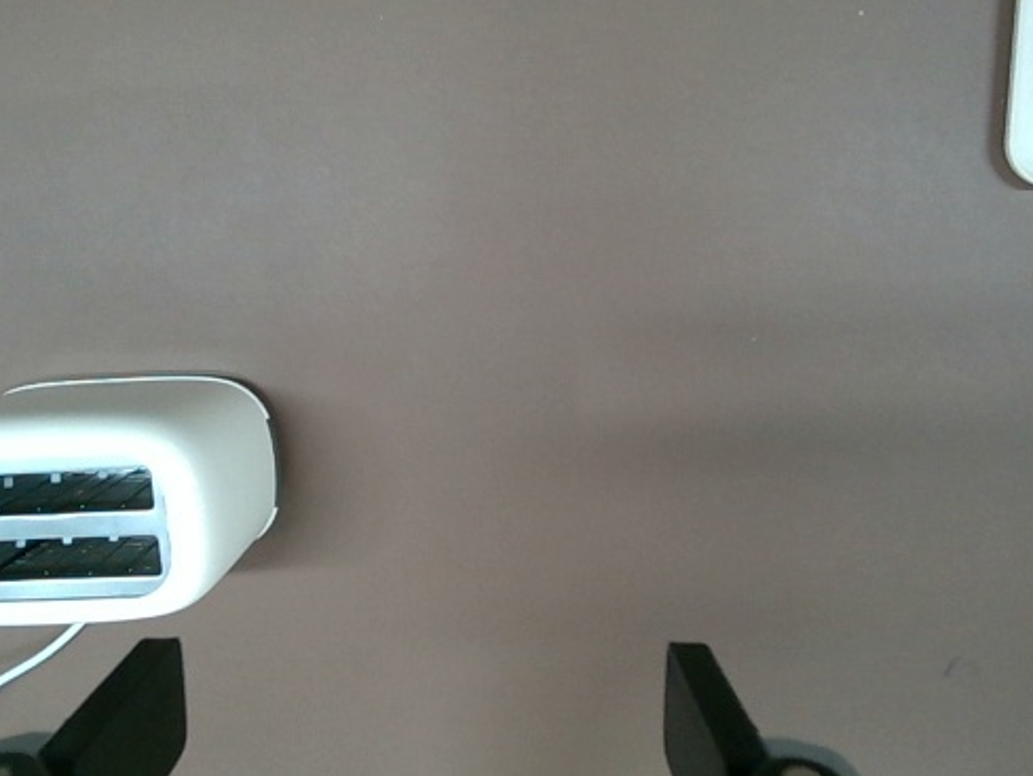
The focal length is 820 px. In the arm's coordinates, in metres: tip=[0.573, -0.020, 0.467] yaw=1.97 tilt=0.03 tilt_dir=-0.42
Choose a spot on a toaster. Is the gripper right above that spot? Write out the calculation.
Toaster: pixel (55, 497)
Going straight down, the gripper lands at: (478, 394)
Gap right in the image ~ -0.268 m
Gap up in the image ~ -0.046 m
Image right, in the arm's axes = (cos(yaw), sin(yaw)) = (cos(1.97), sin(1.97)) = (-0.389, 0.921)
Image up, in the arm's axes = (-sin(yaw), cos(yaw)) = (-0.921, -0.389)
Move = gap right * image right + gap up * image up = -0.268 * (-0.389, 0.921) + (-0.046) * (-0.921, -0.389) = (0.147, -0.229) m
Target = tip + move = (0.573, -0.020) + (0.147, -0.229) = (0.720, -0.249) m
Distance to move = sqrt(0.147**2 + (-0.229)**2) = 0.272 m
Lined up (within 0.02 m)? 0.272 >= 0.02, so no
